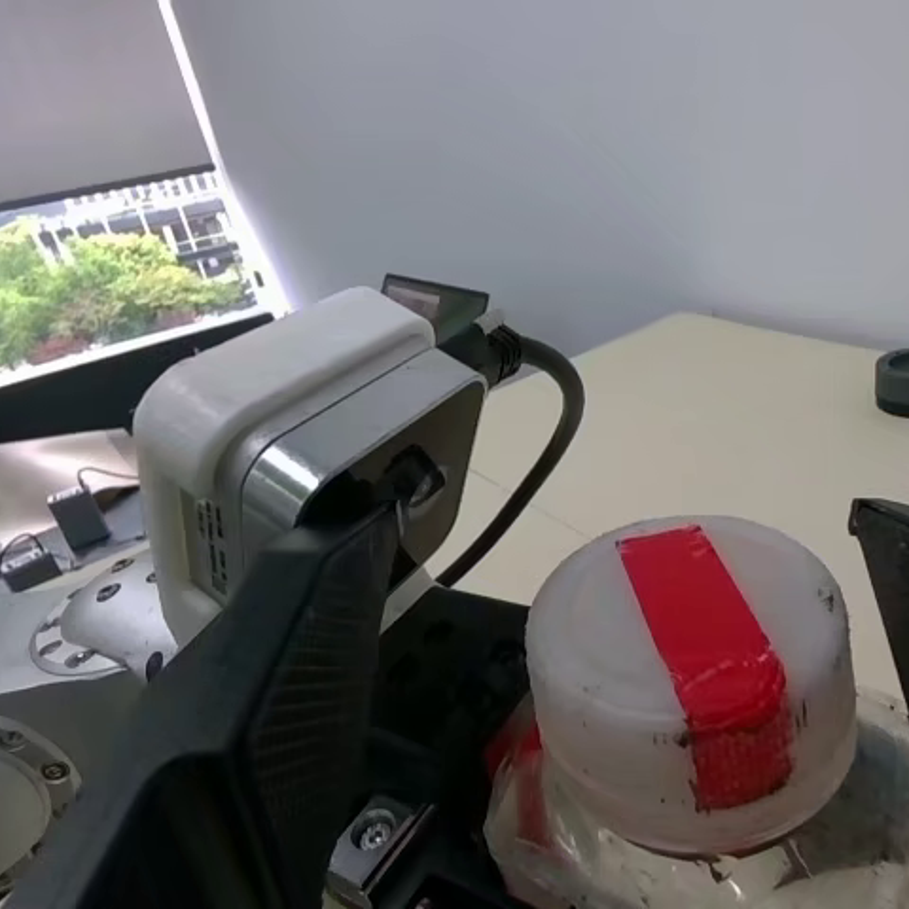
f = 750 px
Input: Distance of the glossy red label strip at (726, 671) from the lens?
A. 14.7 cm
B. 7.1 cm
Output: B
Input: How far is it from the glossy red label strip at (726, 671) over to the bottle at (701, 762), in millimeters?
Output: 9 mm
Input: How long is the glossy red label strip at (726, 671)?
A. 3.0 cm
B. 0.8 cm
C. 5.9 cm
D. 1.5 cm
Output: A
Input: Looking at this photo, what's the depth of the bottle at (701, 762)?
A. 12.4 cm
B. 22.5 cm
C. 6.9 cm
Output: C
